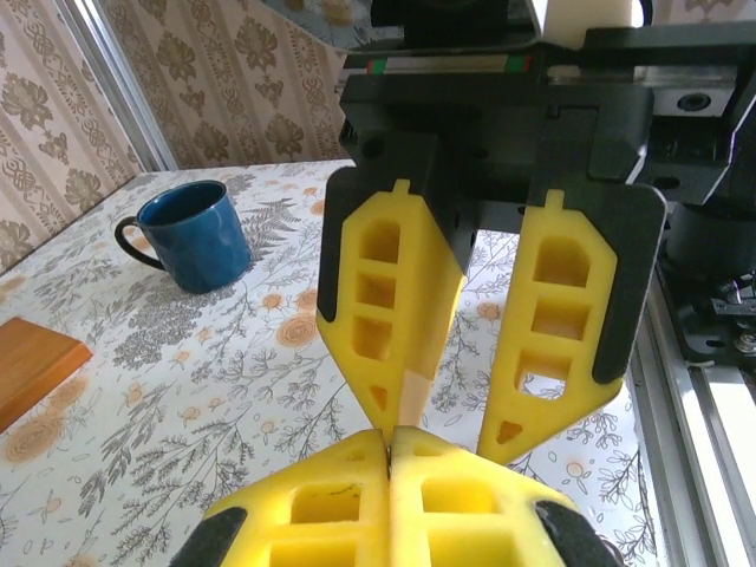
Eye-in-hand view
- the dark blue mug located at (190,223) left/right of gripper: Left.
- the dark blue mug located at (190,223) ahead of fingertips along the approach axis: 0.327m.
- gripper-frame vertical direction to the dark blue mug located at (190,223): Down.
